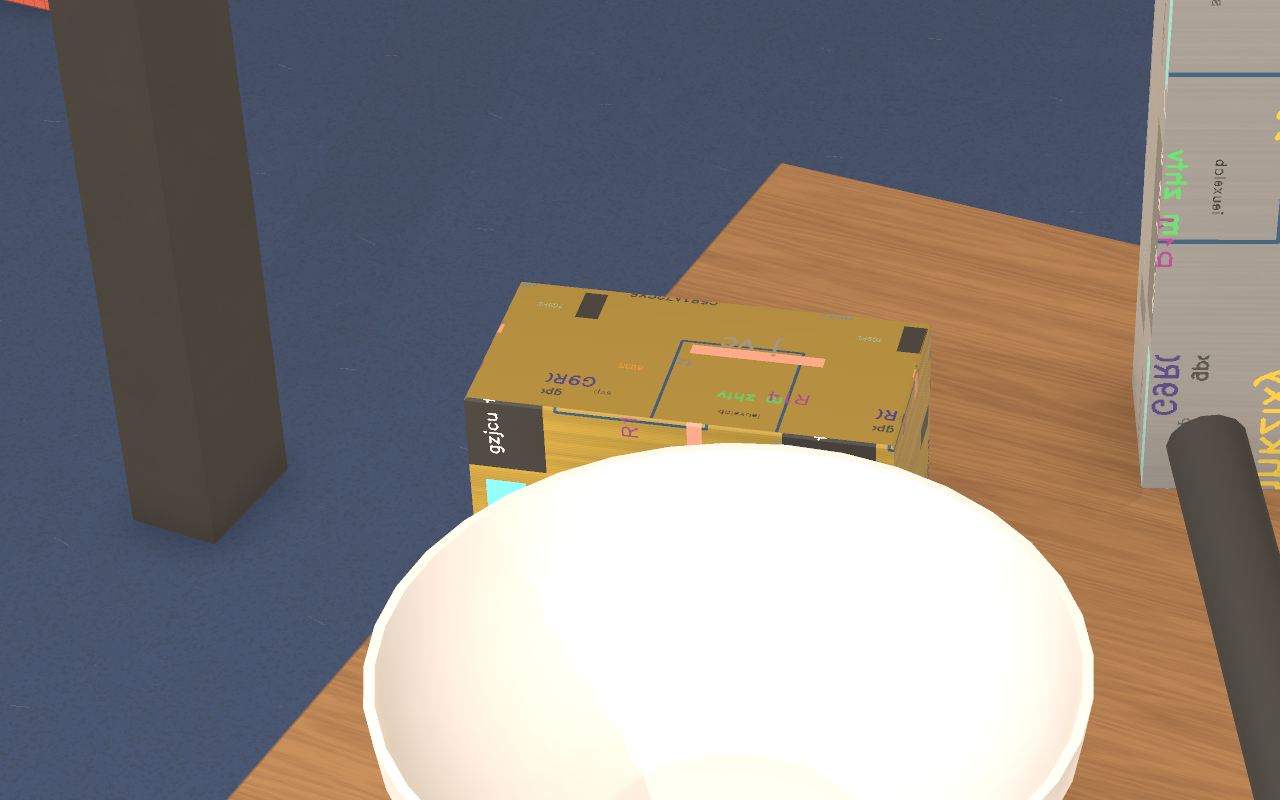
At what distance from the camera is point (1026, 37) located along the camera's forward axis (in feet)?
9.576

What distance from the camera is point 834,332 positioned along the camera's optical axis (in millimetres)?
1001

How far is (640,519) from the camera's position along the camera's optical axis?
3.149ft

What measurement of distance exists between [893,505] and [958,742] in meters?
0.071

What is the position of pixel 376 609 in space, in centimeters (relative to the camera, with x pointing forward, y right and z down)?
(230.4, -18.5, 14.7)

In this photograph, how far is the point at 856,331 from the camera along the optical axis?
1001 millimetres

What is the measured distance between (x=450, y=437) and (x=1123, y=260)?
4.425 feet

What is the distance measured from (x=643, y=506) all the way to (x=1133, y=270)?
26.9 cm

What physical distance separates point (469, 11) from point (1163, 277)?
2.046m

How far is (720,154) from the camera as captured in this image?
277.8 cm

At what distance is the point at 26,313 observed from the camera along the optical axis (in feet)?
8.607

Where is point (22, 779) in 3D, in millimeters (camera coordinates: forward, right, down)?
(2174, -410, 252)

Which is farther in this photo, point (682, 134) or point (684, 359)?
point (682, 134)

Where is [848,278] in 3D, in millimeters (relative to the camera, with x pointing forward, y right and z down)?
(1154, 73, -43)

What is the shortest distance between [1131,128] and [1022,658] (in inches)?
75.62

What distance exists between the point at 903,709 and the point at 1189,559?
0.128 metres

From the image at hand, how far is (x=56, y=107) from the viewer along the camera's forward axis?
2.885 meters

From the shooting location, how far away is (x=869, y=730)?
37.23 inches

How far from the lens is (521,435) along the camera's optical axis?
0.984 meters
